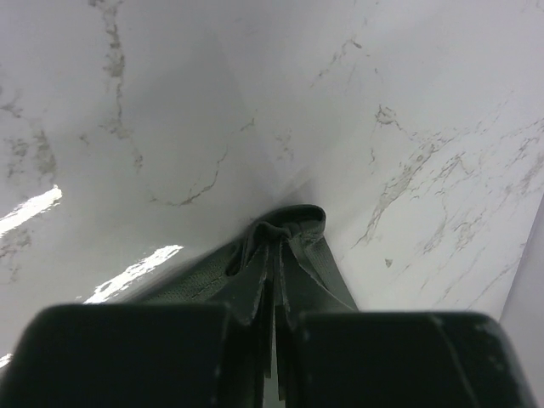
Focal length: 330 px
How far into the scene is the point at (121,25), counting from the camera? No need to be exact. 8 cm
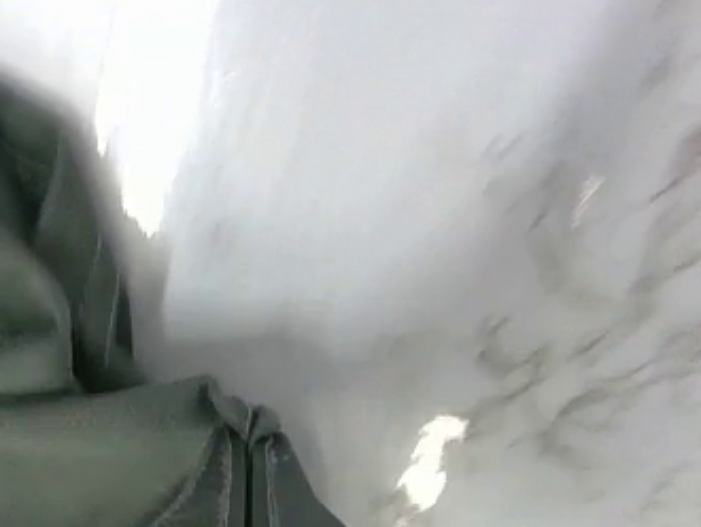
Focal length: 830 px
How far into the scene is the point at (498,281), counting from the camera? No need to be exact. 15 cm
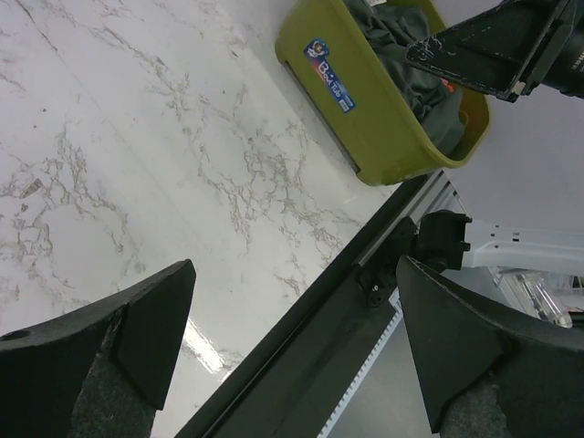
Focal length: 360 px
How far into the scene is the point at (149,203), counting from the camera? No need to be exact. 43 cm
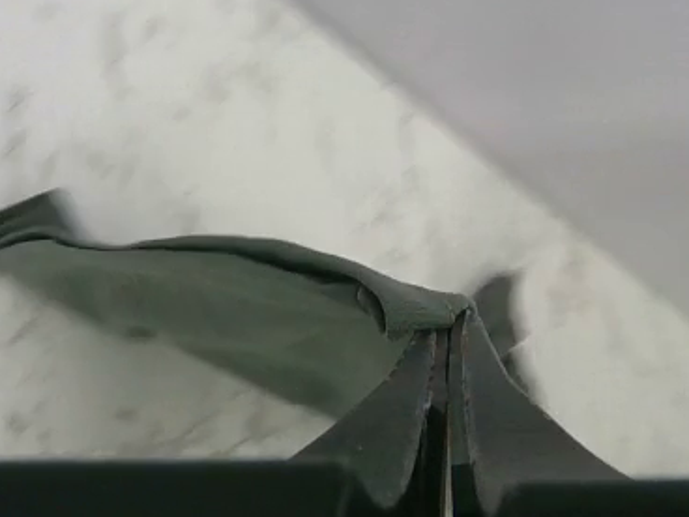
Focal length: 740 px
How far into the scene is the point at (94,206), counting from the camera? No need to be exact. 54 cm
